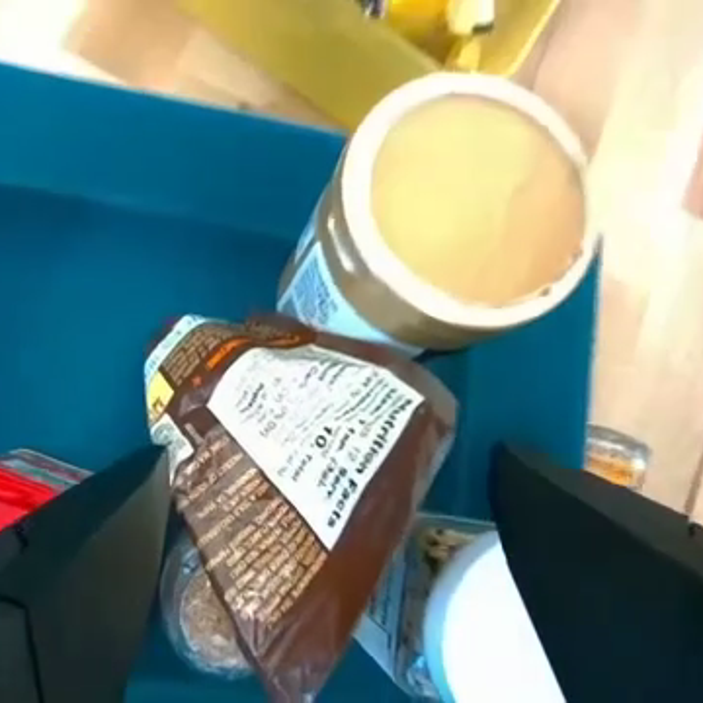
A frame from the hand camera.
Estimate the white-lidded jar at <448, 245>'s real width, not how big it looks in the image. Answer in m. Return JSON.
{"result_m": 0.06}
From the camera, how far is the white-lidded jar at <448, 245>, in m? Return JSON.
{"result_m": 0.13}
